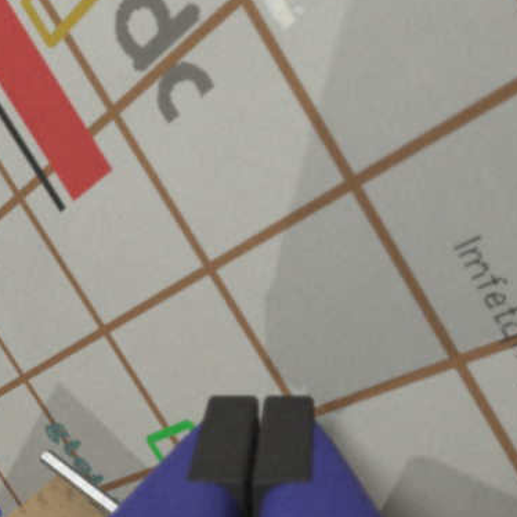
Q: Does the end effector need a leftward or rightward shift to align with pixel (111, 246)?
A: left
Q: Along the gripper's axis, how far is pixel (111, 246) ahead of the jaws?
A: about 1.1 inches
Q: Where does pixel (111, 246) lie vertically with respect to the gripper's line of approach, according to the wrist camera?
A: up by 1.1 inches
